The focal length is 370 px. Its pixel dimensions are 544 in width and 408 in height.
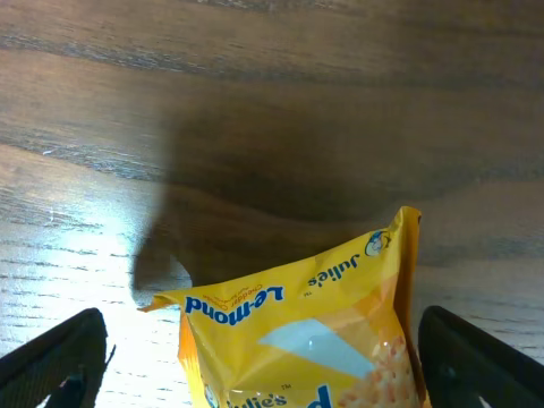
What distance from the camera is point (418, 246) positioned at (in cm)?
11.2

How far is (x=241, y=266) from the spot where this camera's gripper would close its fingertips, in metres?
0.022

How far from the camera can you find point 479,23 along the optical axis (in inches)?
3.92

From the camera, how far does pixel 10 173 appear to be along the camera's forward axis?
10.0 cm

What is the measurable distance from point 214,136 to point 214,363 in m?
0.058

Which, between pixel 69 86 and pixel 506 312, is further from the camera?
pixel 506 312

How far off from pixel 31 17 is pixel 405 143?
0.347 feet

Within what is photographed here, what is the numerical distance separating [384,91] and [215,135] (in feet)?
0.157

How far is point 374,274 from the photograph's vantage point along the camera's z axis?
87 mm

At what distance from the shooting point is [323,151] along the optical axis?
0.342ft

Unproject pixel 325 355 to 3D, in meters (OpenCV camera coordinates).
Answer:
(0.012, 0.033, 0.081)

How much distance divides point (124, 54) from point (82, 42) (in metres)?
0.011

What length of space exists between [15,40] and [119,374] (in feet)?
0.334

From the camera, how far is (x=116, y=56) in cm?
9.6

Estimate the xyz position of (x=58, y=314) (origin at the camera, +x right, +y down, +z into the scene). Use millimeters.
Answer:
(-66, 34, 110)

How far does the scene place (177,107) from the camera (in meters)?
0.099

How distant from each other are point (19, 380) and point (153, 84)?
0.073 meters

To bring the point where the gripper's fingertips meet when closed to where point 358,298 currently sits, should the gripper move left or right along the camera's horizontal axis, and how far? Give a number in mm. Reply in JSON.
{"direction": "right", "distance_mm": 24}

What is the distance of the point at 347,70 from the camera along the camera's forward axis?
0.100 metres

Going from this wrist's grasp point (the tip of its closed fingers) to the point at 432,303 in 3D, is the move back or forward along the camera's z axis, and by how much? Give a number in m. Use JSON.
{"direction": "forward", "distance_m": 0.021}

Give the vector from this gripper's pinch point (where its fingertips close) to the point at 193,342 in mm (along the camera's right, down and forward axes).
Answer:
(-15, -1, -6)

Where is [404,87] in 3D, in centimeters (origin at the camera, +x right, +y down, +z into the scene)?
(3.6, -3.2, 10.2)

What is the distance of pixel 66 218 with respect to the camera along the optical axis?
4.08 inches

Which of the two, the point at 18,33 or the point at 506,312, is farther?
the point at 506,312
